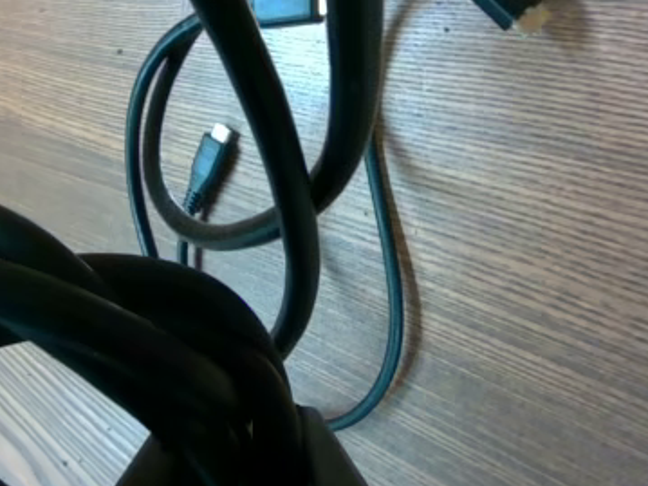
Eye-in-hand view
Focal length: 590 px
- the surface at (616,87) camera depth: 193 mm
- range the surface at (623,89) to the surface at (96,237): 275 mm
- lens-to-surface at (96,237) distance: 338 mm
